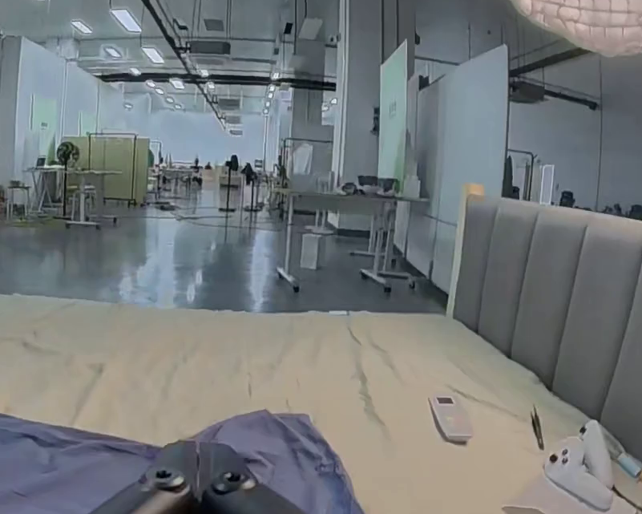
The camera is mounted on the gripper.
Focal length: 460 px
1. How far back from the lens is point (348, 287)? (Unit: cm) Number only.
366
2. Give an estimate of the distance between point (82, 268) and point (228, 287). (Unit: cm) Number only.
129
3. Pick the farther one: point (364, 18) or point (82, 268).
point (364, 18)
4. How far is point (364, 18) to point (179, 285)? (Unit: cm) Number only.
492
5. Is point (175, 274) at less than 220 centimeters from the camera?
no
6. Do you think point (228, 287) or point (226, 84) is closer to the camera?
point (228, 287)
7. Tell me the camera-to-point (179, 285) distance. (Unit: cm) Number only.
325
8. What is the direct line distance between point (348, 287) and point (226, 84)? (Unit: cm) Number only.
506
